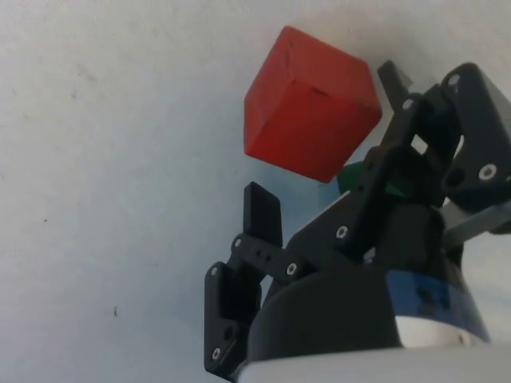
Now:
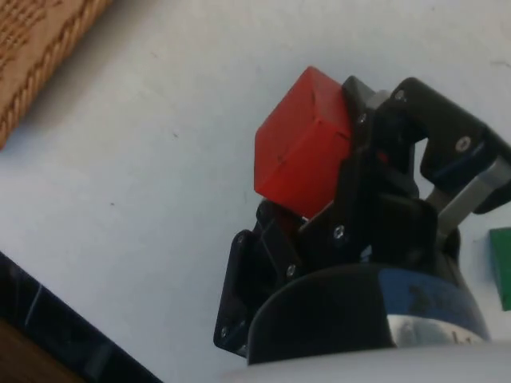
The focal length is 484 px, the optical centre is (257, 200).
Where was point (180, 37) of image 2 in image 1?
out of view
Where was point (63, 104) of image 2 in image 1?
out of view
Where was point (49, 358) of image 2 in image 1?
out of view
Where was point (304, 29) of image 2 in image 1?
out of view
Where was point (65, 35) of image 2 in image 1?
out of view
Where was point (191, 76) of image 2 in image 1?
out of view
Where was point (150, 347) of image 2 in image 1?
out of view
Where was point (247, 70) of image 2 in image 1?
out of view
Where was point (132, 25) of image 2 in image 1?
out of view
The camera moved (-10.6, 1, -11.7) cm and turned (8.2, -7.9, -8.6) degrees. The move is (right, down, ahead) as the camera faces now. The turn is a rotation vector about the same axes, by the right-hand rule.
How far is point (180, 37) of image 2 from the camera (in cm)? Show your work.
Same point in image 1: out of view, so can't triangulate
Depth by eye ≈ 36.4 cm
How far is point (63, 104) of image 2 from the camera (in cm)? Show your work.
Same point in image 1: out of view, so can't triangulate
Depth by eye ≈ 42.0 cm
